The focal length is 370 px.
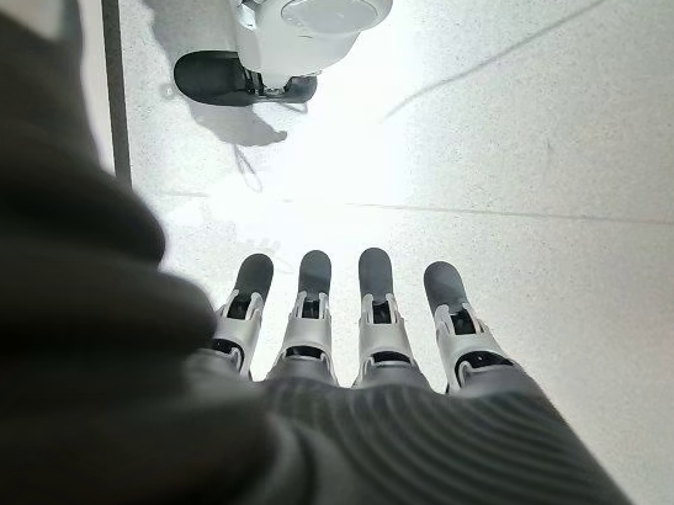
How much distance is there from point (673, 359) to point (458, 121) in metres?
0.576

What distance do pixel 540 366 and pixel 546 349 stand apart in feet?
0.107

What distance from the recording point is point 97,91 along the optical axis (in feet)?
1.256

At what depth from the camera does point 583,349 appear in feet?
2.113

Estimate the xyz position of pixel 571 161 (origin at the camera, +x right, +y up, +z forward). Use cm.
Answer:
(34.9, 13.5, 58.0)

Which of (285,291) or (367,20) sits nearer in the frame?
(367,20)

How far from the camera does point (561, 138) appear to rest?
57.1cm

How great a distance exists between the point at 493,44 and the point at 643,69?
23.4 cm

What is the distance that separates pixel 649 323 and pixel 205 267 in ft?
2.433

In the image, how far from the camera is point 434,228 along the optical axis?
578mm

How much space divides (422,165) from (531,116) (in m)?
0.171

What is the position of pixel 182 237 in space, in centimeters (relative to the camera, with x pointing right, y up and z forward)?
(-22.7, 2.3, 52.6)

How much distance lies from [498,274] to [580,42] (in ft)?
1.137

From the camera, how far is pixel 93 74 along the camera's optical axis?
1.222ft

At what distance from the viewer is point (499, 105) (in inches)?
21.74

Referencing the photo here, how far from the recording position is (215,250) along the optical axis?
53.9cm

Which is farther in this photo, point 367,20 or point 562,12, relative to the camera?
point 562,12

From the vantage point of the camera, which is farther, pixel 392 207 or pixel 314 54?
pixel 392 207

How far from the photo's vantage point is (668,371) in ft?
2.220

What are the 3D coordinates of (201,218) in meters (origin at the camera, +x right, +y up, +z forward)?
(-0.199, 0.050, 0.526)

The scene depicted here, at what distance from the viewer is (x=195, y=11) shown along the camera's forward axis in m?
0.467
